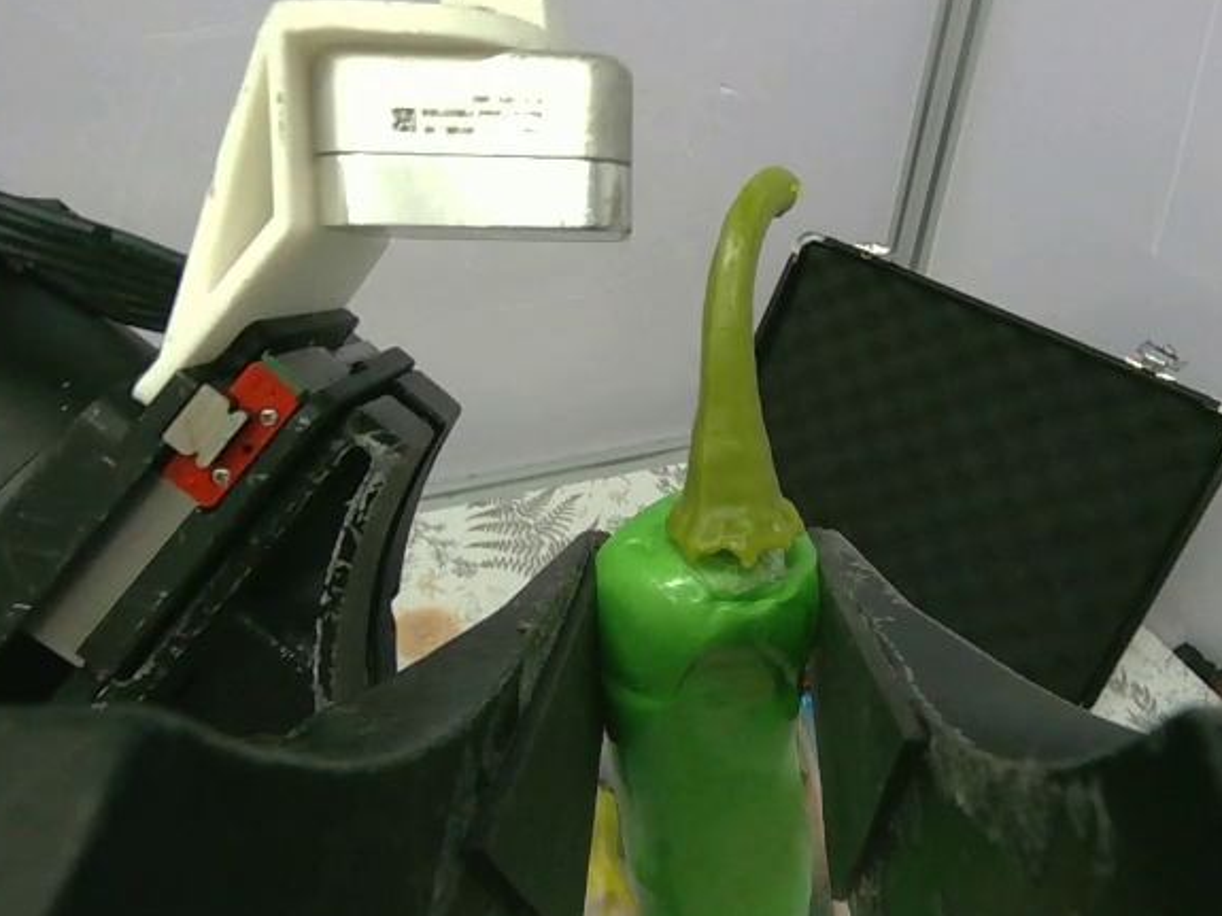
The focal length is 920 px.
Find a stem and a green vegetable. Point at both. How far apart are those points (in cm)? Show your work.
Stem: at (738, 519), depth ≈ 11.6 cm
Green vegetable: at (706, 566), depth ≈ 11.7 cm
Gap in the image plane ≈ 0.7 cm
Depth gap = 11.7 − 11.6 = 0.1 cm
Distance = √(gap in the image plane² + depth gap²) = √(0.7² + 0.1²) = 0.7 cm
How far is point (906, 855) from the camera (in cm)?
7.0
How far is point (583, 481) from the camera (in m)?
0.73
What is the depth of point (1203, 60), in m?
0.56
